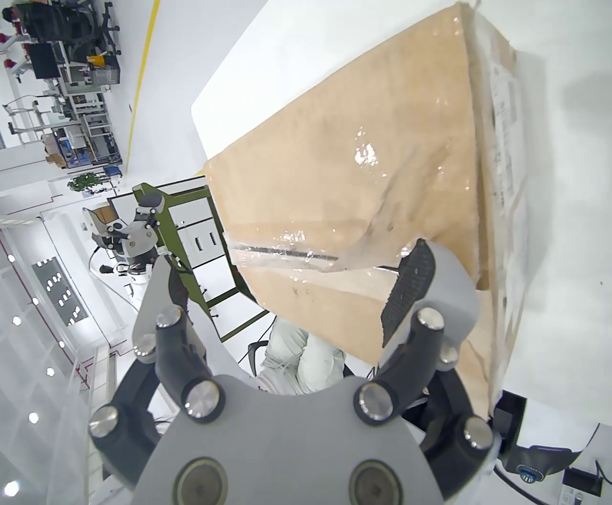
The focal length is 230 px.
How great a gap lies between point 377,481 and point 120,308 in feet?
24.35

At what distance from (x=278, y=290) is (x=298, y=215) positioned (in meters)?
0.13

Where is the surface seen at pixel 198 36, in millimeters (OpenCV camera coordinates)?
(-681, -1454, 1496)

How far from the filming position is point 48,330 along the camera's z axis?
510.3cm

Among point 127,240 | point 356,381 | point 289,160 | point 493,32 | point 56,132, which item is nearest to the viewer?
point 356,381

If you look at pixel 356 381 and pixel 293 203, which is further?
pixel 293 203

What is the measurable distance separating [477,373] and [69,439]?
719.9cm

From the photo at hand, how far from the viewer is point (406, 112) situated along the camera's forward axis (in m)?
0.10

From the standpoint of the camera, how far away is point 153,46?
206.9 cm

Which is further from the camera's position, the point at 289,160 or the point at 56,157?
the point at 56,157

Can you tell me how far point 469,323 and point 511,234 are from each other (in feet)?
0.34

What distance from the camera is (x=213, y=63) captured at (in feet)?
4.92

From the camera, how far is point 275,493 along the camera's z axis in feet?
0.14

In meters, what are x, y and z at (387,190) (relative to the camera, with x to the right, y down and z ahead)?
(0.051, -0.030, 0.125)

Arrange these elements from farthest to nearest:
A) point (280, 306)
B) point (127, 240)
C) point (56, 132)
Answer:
point (56, 132) → point (127, 240) → point (280, 306)

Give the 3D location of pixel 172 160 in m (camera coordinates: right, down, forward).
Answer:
(-1.567, -1.063, 2.852)

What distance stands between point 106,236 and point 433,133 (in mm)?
479

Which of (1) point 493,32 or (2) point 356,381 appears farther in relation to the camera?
(1) point 493,32

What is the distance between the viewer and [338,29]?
0.26 metres

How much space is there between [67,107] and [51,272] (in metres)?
3.77

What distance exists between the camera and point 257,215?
24.8cm

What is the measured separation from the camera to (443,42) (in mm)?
82

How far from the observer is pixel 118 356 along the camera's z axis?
566.0 centimetres
